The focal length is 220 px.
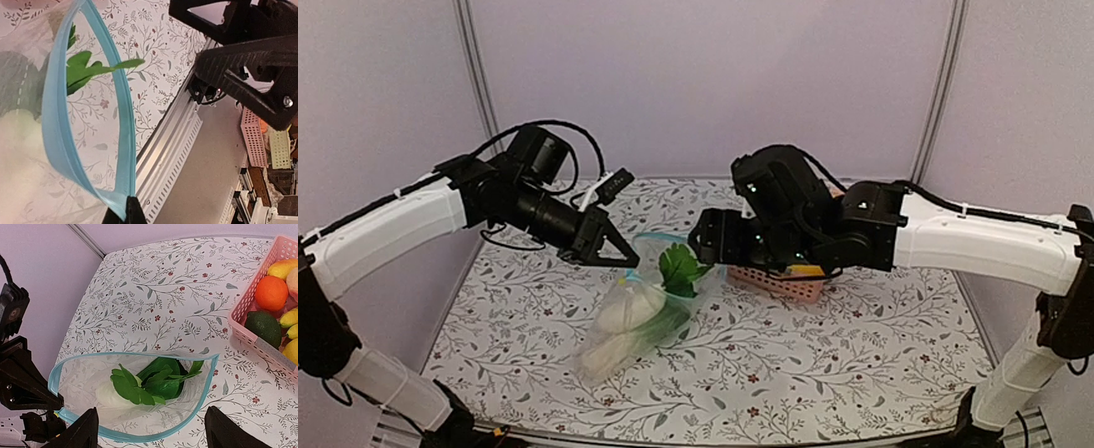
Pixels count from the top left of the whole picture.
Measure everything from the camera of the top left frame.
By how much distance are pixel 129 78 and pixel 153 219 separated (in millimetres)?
300

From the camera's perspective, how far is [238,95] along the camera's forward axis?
123 millimetres

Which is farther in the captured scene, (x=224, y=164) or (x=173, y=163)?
(x=224, y=164)

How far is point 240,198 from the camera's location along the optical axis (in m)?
0.793

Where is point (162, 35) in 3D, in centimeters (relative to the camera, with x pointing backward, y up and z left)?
(-52.0, 18.6, -3.5)

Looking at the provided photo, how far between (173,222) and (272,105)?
447 millimetres

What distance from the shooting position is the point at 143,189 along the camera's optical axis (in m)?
0.423

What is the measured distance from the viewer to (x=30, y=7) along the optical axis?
27.9 centimetres

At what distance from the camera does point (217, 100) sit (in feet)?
2.289

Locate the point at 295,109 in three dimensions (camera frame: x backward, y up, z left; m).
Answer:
(-0.121, -0.001, -0.093)

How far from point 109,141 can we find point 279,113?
295mm

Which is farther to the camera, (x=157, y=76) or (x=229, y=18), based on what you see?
(x=157, y=76)

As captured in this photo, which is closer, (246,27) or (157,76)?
(246,27)

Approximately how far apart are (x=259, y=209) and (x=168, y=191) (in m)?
0.716

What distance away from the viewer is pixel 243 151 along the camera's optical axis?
87.8 centimetres

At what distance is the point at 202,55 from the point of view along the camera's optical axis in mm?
109

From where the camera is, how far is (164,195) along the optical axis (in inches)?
18.43
